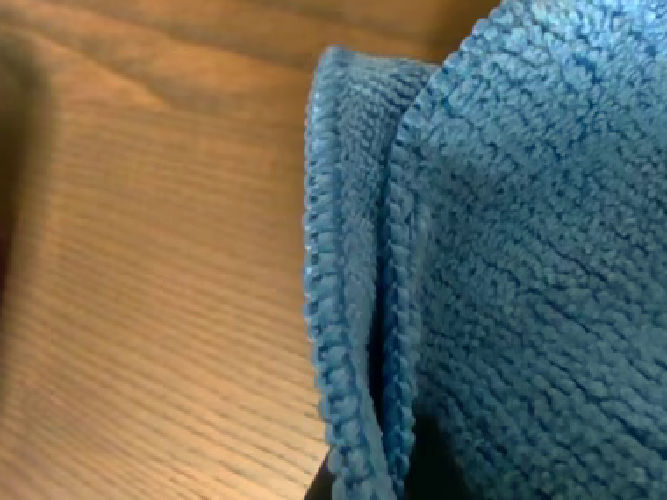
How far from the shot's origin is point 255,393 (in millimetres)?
157

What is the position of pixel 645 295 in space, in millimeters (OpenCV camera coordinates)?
(60, 9, 104)

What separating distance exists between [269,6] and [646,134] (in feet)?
0.353

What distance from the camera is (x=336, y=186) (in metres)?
0.100

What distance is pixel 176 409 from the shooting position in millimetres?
170

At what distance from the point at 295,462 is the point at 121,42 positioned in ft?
0.467

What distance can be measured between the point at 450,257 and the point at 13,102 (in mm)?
182

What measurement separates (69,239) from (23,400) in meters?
0.059

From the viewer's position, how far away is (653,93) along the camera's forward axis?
0.342 ft

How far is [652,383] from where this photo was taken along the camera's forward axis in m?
0.100

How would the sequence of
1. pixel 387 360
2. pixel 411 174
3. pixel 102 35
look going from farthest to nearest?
1. pixel 102 35
2. pixel 411 174
3. pixel 387 360

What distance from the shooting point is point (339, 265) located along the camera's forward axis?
3.64 inches

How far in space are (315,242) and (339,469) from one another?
0.122ft

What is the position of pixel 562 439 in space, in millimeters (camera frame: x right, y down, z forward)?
(44, 36, 104)

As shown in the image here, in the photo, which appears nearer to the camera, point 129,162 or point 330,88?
point 330,88

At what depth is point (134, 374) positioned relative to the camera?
18.0cm

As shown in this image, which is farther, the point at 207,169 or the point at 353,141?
the point at 207,169

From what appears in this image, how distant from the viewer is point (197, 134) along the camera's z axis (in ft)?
0.567

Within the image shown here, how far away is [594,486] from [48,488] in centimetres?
17.5

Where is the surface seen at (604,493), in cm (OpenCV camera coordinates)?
(5.0, 4.5, 10.0)

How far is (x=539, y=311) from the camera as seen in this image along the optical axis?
0.363 feet

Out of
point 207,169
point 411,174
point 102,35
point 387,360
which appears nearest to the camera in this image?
point 387,360
